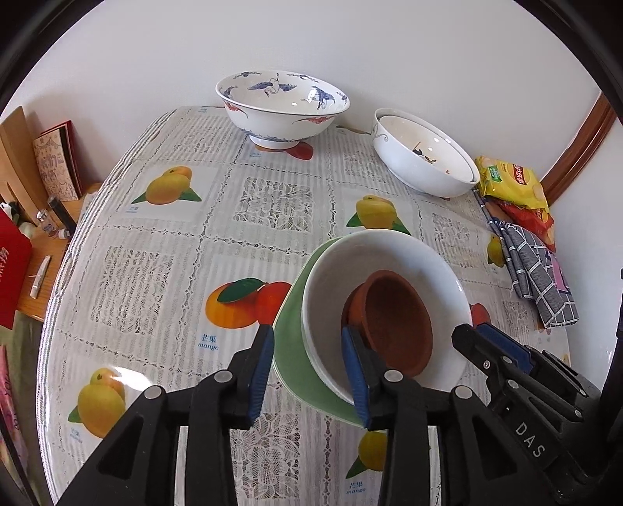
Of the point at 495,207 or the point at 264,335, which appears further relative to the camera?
the point at 495,207

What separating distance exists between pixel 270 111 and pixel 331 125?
0.202 meters

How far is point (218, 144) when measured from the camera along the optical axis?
0.282 meters

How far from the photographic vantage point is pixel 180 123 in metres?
0.296

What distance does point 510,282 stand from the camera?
291 millimetres

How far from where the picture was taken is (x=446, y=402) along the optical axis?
0.212 feet

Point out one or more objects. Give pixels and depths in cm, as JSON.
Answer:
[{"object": "glossy tabletop", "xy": [117, 374], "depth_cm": 13.6}, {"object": "white bowl", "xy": [389, 249], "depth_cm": 16.3}]

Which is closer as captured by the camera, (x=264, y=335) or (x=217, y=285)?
(x=264, y=335)

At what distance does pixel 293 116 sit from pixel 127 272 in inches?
9.00

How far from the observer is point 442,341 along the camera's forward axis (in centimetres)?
14.9

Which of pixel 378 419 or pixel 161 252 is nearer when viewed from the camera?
pixel 378 419

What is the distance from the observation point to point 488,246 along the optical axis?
310 mm

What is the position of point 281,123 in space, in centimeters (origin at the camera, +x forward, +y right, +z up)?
(22.7, -2.9, 16.3)

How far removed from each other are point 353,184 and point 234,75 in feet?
0.796

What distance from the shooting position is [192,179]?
0.242 m

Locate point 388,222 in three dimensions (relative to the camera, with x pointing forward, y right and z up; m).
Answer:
(0.268, 0.096, 0.057)

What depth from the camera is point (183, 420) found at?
0.207ft
